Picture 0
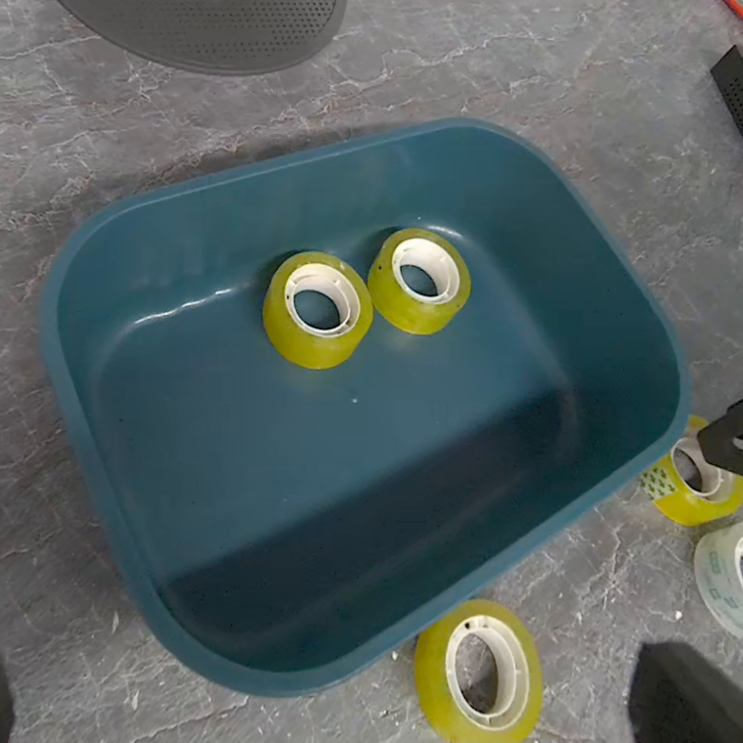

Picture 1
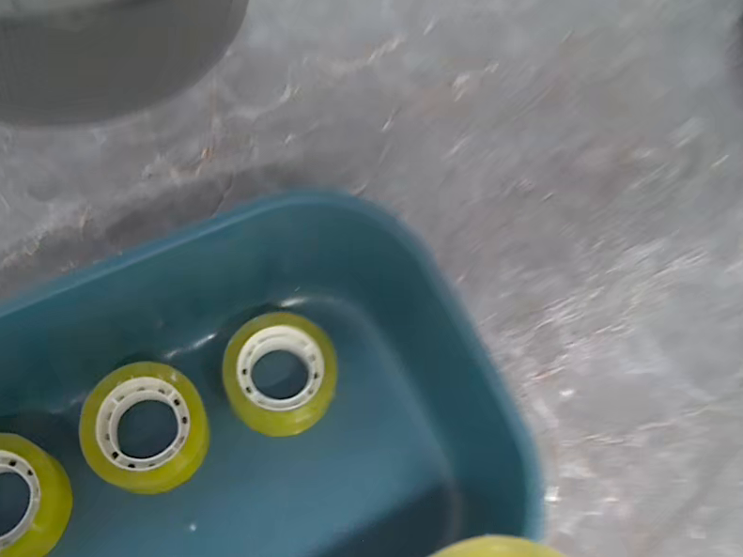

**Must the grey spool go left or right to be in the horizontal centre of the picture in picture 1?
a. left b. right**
b

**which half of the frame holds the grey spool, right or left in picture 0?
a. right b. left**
b

